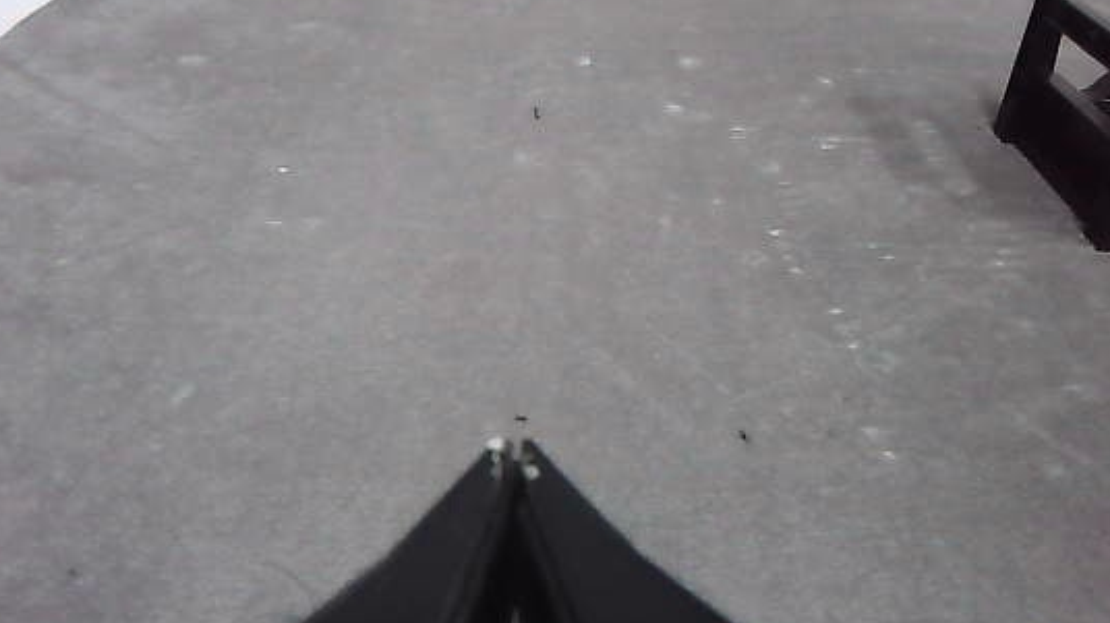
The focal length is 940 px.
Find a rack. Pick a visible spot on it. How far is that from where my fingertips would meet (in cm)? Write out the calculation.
Where the fingertips would meet: pixel (512, 472), depth ≈ 13.3 cm
Rack: pixel (1088, 114), depth ≈ 43.1 cm
Forward = object depth - fingertip depth = 43.1 - 13.3 = 29.8 cm
Right of the fingertips ≈ 26.2 cm
Down from the fingertips ≈ -10.4 cm
Straight-line distance = sqrt(forward^2 + right^2 + down^2) = sqrt(29.8^2 + 26.2^2 + (-10.4)^2) = 41.0 cm
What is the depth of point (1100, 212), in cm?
40.9
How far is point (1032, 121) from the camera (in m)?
0.48
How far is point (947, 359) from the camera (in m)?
0.34
